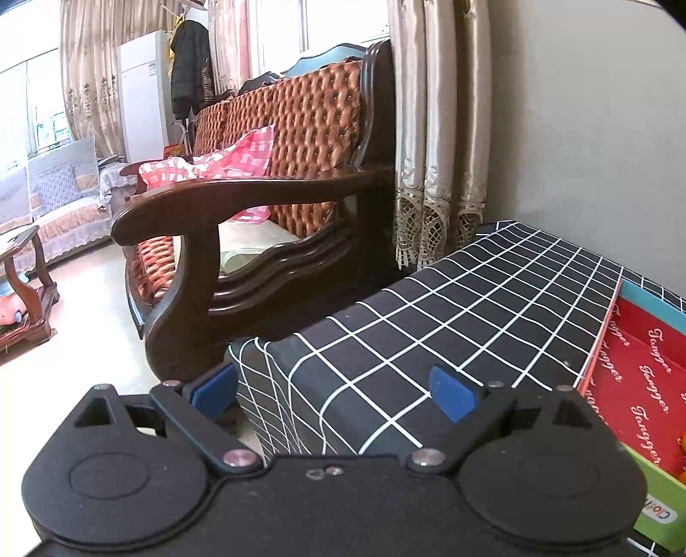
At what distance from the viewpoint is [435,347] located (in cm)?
26.2

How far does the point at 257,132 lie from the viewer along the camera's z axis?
94.6cm

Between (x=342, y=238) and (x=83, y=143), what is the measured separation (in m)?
2.824

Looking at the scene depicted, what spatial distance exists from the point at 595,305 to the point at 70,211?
268.0 centimetres

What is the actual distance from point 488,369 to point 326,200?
442mm

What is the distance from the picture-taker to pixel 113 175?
67.29 inches

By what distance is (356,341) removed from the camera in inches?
10.78

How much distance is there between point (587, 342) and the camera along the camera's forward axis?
0.798 feet

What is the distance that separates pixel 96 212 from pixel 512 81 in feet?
8.075

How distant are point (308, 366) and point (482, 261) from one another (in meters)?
0.282

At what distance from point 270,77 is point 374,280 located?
89.2 cm

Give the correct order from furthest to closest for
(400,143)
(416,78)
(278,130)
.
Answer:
(278,130), (400,143), (416,78)

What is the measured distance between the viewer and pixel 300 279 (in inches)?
25.53

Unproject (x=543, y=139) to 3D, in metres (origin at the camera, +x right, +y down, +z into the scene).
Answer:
(0.389, -0.286, 0.457)

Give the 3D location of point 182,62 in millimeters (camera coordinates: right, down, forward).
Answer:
(-932, -1385, 1397)

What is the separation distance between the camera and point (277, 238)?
0.727 metres

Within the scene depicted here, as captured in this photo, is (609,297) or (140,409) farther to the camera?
(609,297)

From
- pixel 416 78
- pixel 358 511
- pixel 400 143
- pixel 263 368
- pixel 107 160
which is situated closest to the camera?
pixel 358 511

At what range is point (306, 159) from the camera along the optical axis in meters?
0.775

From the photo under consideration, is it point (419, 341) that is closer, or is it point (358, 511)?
point (358, 511)

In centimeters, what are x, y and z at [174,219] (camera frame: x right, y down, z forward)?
(-24.3, -10.7, 42.8)

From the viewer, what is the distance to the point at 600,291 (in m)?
0.323

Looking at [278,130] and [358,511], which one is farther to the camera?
[278,130]
